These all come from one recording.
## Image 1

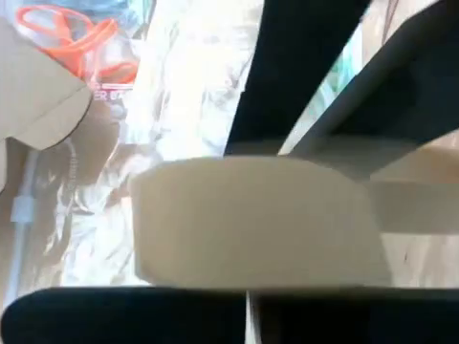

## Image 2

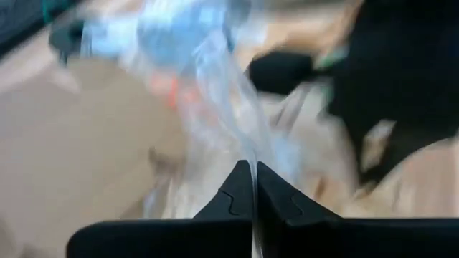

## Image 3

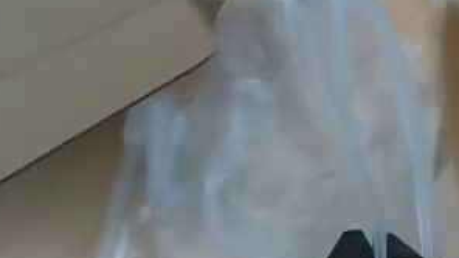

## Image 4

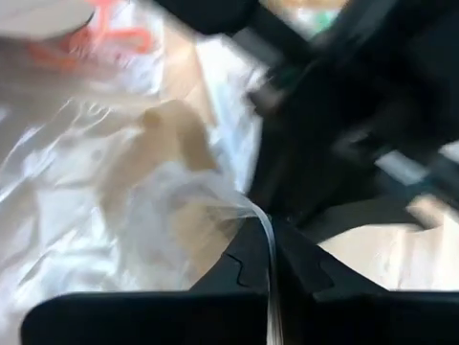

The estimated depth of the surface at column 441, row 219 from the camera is 0.249m.
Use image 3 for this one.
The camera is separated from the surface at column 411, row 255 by 0.084m.
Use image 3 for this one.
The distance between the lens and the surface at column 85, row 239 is 0.178m.
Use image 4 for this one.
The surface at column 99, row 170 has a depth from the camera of 0.157m.
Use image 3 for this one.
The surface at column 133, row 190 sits 0.181m from the camera.
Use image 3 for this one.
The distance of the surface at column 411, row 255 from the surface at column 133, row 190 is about 0.116m.
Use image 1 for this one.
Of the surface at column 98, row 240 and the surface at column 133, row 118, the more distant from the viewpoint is the surface at column 133, row 118.
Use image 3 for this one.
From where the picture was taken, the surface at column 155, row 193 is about 0.178m away.
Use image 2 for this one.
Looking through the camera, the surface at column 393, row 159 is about 0.153m away.
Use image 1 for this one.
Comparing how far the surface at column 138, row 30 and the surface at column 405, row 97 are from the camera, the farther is the surface at column 138, row 30.
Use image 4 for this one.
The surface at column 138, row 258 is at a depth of 0.144m.
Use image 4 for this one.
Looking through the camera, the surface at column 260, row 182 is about 0.119m away.
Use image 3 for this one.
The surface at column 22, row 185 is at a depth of 0.187m.
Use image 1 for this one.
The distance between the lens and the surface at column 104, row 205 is 0.190m.
